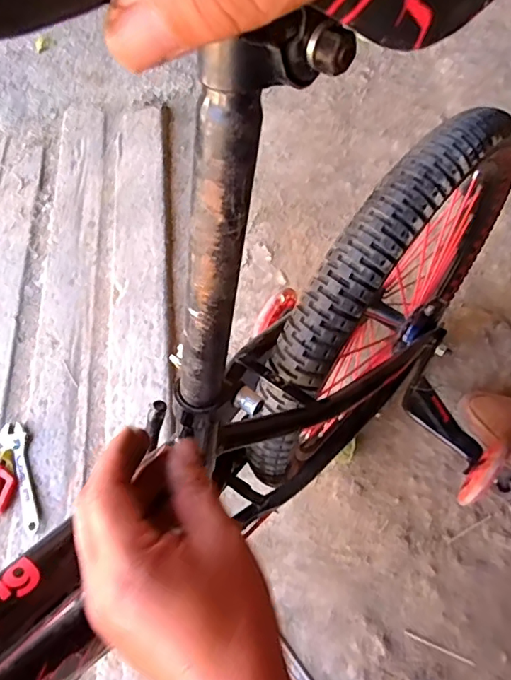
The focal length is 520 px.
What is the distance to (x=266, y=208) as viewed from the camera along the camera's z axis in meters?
1.092

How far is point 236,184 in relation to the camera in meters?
0.198

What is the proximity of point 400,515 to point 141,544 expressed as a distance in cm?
63.8

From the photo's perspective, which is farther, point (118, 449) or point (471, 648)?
point (471, 648)

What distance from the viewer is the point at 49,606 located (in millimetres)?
296

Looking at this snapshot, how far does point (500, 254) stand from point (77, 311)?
80.7 cm

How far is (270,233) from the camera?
3.541ft

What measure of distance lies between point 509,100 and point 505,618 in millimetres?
1045

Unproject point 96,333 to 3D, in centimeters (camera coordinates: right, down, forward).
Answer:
(-30.2, -1.2, 96.8)

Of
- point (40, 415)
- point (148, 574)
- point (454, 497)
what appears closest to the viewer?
point (148, 574)

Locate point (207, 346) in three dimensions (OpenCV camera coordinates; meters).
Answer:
(-0.025, 0.003, 0.271)

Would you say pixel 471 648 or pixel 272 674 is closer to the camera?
pixel 272 674

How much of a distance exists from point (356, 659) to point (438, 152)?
65.3 cm

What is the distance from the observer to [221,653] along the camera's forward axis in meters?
0.234

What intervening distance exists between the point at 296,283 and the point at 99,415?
0.440 m

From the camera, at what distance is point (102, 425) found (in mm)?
889

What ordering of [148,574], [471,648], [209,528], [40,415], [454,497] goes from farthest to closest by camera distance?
[40,415] → [454,497] → [471,648] → [209,528] → [148,574]

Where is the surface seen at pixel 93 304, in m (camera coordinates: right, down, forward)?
(-0.318, -0.071, 0.998)

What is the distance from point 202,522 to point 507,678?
65.6cm

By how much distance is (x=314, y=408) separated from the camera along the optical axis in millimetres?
417

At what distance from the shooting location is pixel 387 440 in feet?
2.823

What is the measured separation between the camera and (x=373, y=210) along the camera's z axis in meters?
0.429
